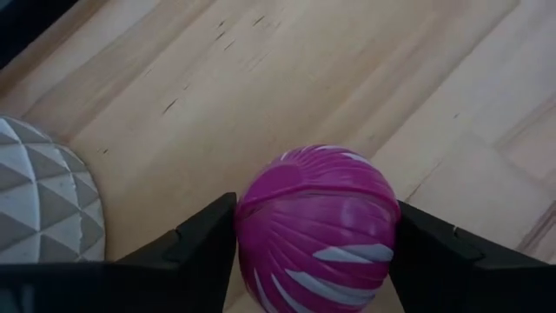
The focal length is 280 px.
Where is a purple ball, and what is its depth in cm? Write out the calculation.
Position in the image: (317, 212)
Endpoints: (235, 228), (394, 228)
Span in pixels = 394 - 235 = 159 px
Real span: about 4.8 cm
Depth = focal length * real span / span in pixels = 280 * 4.8 / 159 = 8.5 cm
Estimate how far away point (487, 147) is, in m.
0.11
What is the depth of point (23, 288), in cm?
3.5
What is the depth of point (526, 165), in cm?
10.8
